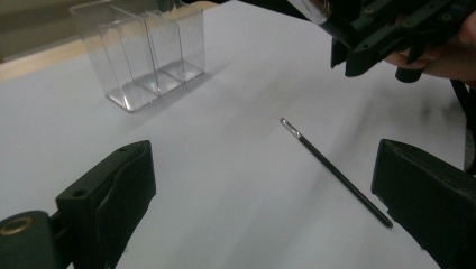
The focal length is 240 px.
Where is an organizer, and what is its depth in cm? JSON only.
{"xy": [143, 36], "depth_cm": 24.3}
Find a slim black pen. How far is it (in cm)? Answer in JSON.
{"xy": [364, 200], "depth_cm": 21.3}
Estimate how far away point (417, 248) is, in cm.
18.9
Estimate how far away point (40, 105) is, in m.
0.28
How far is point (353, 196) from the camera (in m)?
0.22
